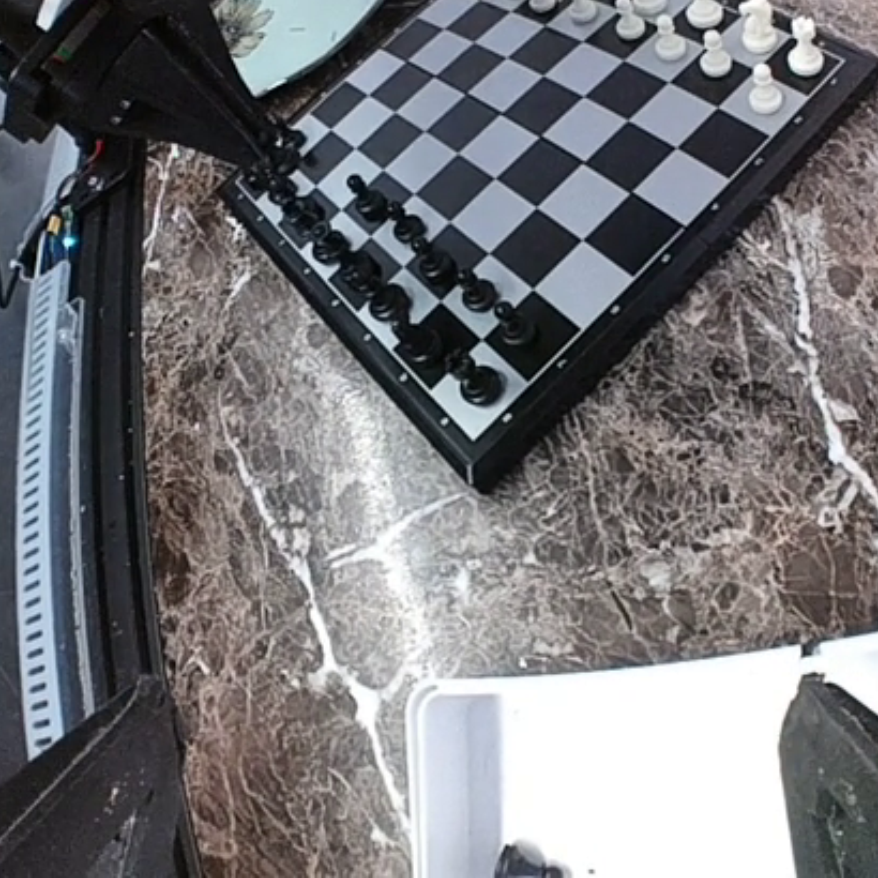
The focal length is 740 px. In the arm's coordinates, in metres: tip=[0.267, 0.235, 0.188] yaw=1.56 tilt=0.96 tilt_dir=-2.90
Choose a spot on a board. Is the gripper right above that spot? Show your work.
Board: pixel (581, 170)
Spot straight below the gripper: (649, 716)
Gap right in the picture ~ -0.007 m
Gap up in the picture ~ 0.241 m
Picture right, in the arm's axes = (cos(yaw), sin(yaw)) = (cos(1.56), sin(1.56)) = (0.011, 1.000)
Picture up, in the arm's axes = (-sin(yaw), cos(yaw)) = (-1.000, 0.011)
Move = gap right * picture right + gap up * picture up = -0.007 * (0.011, 1.000) + 0.241 * (-1.000, 0.011) = (-0.241, -0.004) m
Target = tip + move = (0.267, 0.235) + (-0.241, -0.004) = (0.026, 0.231) m
Length of the move = sqrt((-0.241)**2 + (-0.004)**2) = 0.241 m
Lined up (within 0.02 m)? 0.241 >= 0.02, so no
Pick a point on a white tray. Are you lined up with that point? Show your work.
White tray: pixel (639, 771)
Spot straight below the gripper: (649, 716)
Gap right in the picture ~ -0.005 m
Gap up in the picture ~ -0.020 m
Picture right, in the arm's axes = (cos(yaw), sin(yaw)) = (cos(1.56), sin(1.56)) = (0.011, 1.000)
Picture up, in the arm's axes = (-sin(yaw), cos(yaw)) = (-1.000, 0.011)
Move = gap right * picture right + gap up * picture up = -0.005 * (0.011, 1.000) + (-0.020) * (-1.000, 0.011) = (0.020, -0.005) m
Target = tip + move = (0.267, 0.235) + (0.020, -0.005) = (0.287, 0.230) m
Length of the move = sqrt(0.020**2 + (-0.005)**2) = 0.021 m
Lined up (within 0.02 m)? 0.021 >= 0.02, so no
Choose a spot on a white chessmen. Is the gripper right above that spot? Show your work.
White chessmen: pixel (806, 58)
Spot straight below the gripper: (649, 716)
Gap right in the picture ~ 0.114 m
Gap up in the picture ~ 0.276 m
Picture right, in the arm's axes = (cos(yaw), sin(yaw)) = (cos(1.56), sin(1.56)) = (0.011, 1.000)
Picture up, in the arm's axes = (-sin(yaw), cos(yaw)) = (-1.000, 0.011)
Move = gap right * picture right + gap up * picture up = 0.114 * (0.011, 1.000) + 0.276 * (-1.000, 0.011) = (-0.275, 0.117) m
Target = tip + move = (0.267, 0.235) + (-0.275, 0.117) = (-0.008, 0.352) m
Length of the move = sqrt((-0.275)**2 + 0.117**2) = 0.299 m
Lined up (within 0.02 m)? 0.299 >= 0.02, so no
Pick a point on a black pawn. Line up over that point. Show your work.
Black pawn: pixel (478, 290)
Spot straight below the gripper: (649, 716)
Gap right in the picture ~ -0.057 m
Gap up in the picture ~ 0.181 m
Picture right, in the arm's axes = (cos(yaw), sin(yaw)) = (cos(1.56), sin(1.56)) = (0.011, 1.000)
Picture up, in the arm's axes = (-sin(yaw), cos(yaw)) = (-1.000, 0.011)
Move = gap right * picture right + gap up * picture up = -0.057 * (0.011, 1.000) + 0.181 * (-1.000, 0.011) = (-0.182, -0.055) m
Target = tip + move = (0.267, 0.235) + (-0.182, -0.055) = (0.085, 0.180) m
Length of the move = sqrt((-0.182)**2 + (-0.055)**2) = 0.190 m
Lined up to begin with (within 0.02 m)? 0.190 >= 0.02, so no
